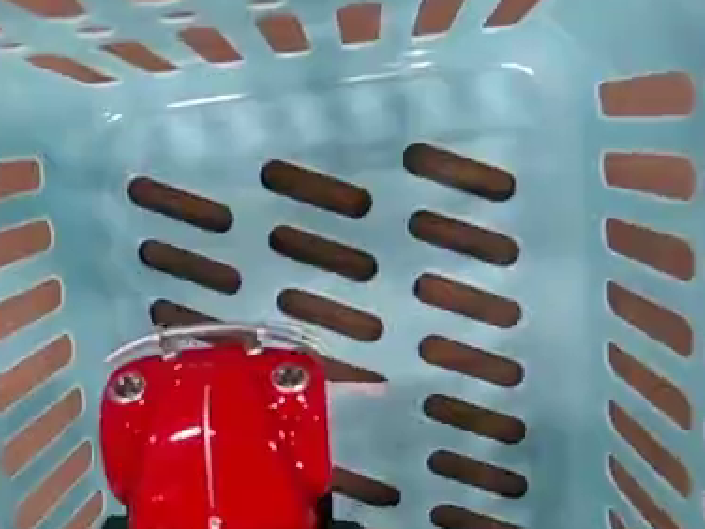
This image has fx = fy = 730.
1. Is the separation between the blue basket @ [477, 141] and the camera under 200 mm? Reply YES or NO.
NO
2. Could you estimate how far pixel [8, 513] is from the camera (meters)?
0.189 m
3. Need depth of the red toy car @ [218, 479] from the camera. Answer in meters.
0.125 m
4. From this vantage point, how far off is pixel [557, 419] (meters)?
0.260 m
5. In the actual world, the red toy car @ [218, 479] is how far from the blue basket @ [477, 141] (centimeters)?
15.3 cm
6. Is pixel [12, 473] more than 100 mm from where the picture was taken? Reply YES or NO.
YES
